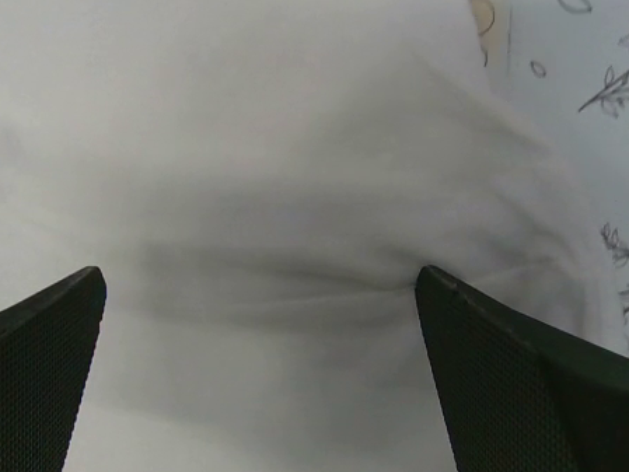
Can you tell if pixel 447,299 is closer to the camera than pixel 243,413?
yes
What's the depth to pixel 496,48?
14.2 cm
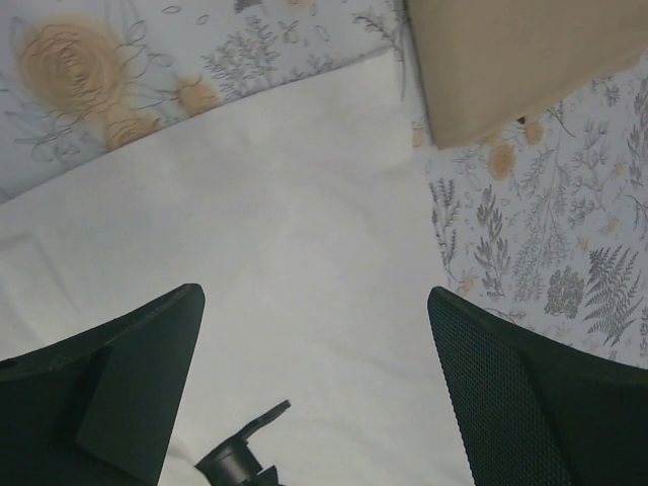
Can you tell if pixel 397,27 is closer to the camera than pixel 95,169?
no
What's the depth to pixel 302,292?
27.0 cm
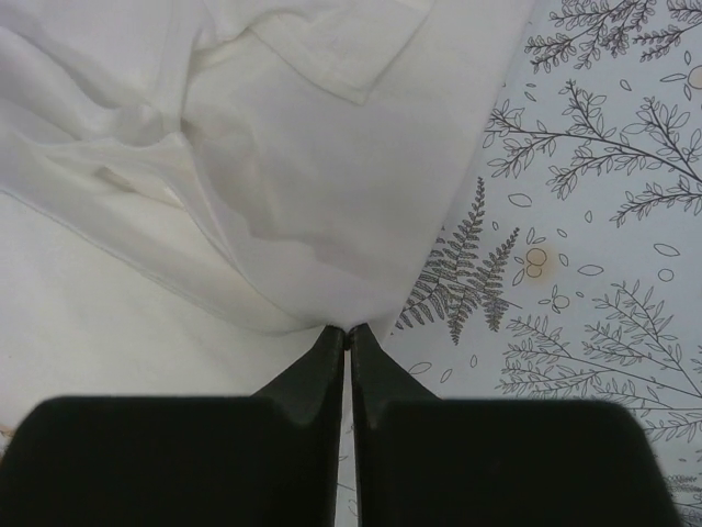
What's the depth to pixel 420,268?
19.7 cm
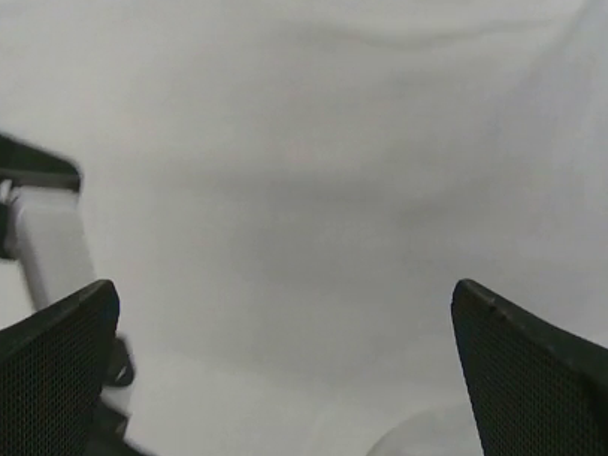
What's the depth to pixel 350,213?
23.9 cm
